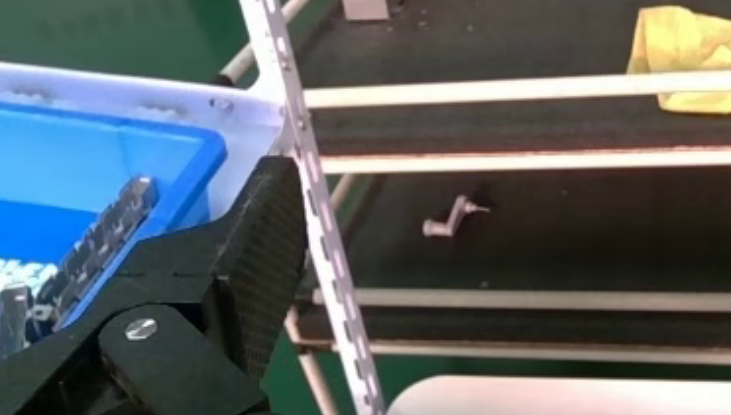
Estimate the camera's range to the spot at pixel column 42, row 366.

approx. 11.2 centimeters

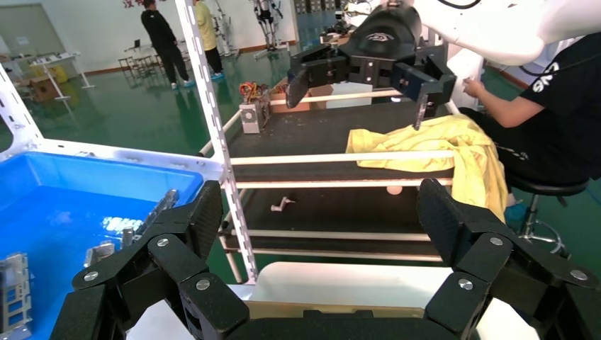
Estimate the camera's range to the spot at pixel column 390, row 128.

approx. 137.2 centimeters

